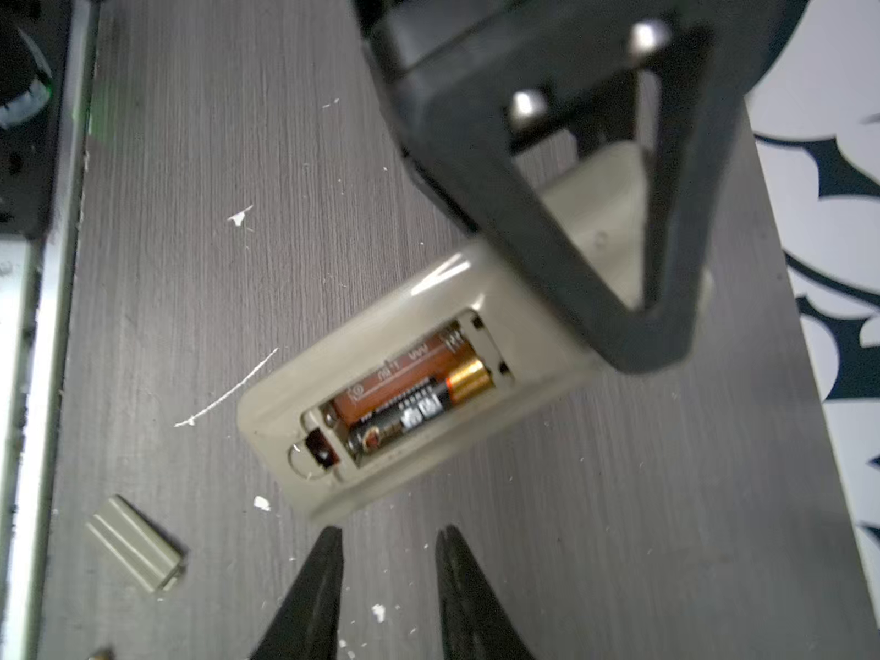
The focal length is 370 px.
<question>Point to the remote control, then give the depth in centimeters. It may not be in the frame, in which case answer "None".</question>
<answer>[282, 394], 10.5 centimetres</answer>
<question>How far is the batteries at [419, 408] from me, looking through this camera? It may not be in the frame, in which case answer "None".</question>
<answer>Depth: 10.3 centimetres.</answer>
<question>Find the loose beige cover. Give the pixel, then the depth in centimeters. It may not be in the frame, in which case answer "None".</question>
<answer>[136, 543], 22.0 centimetres</answer>
